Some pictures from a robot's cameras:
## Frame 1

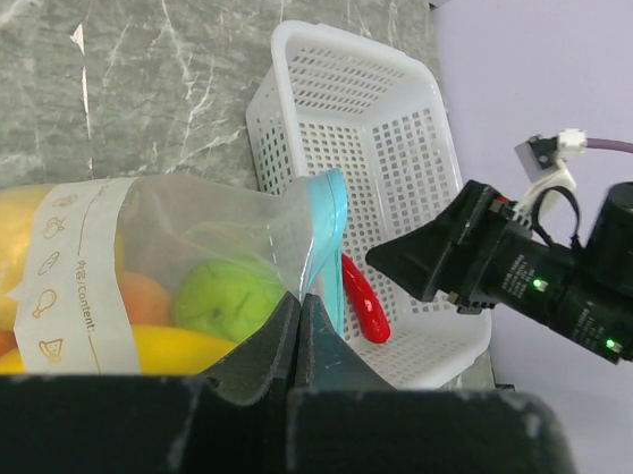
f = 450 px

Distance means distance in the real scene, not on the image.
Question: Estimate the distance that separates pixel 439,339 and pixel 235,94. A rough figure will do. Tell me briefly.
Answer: Close to 0.35 m.

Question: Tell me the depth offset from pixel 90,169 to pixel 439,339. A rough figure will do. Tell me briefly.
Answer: Roughly 0.16 m.

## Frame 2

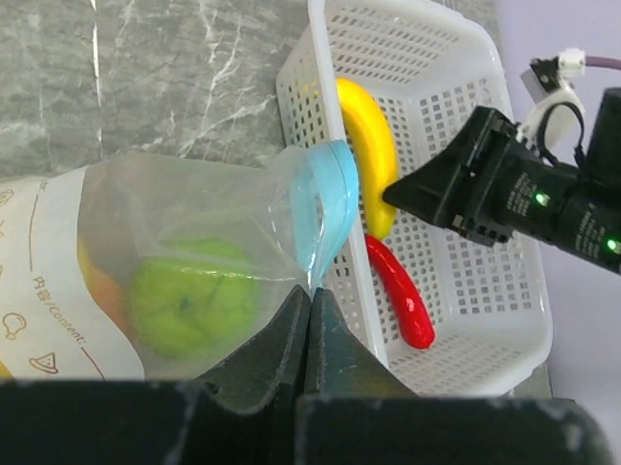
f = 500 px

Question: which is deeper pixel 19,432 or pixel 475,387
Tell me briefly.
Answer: The farther one is pixel 475,387.

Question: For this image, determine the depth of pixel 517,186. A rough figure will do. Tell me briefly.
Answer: Roughly 0.37 m from the viewpoint.

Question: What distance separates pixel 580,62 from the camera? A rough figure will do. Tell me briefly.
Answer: Estimated at 0.36 m.

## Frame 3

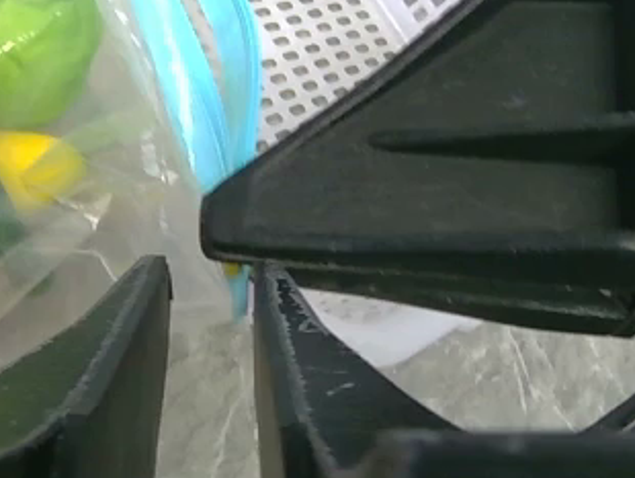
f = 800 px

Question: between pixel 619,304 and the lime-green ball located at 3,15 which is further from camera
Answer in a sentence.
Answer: The lime-green ball located at 3,15 is the more distant one.

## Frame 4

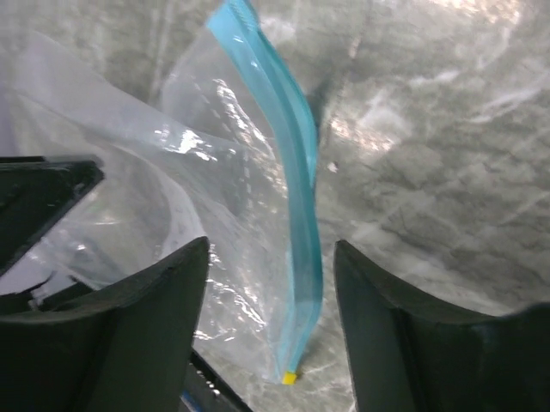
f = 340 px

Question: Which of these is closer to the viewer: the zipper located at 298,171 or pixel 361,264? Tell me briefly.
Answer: Pixel 361,264, by the look of it.

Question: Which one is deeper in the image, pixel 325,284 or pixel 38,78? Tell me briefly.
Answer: The farther one is pixel 38,78.

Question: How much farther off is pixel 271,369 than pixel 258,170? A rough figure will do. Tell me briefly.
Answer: Depth difference is 0.06 m.

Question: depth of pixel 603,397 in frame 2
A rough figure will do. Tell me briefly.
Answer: It's 0.70 m away.

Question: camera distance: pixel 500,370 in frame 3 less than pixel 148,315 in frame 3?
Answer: no

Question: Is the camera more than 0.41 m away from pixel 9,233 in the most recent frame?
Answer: no

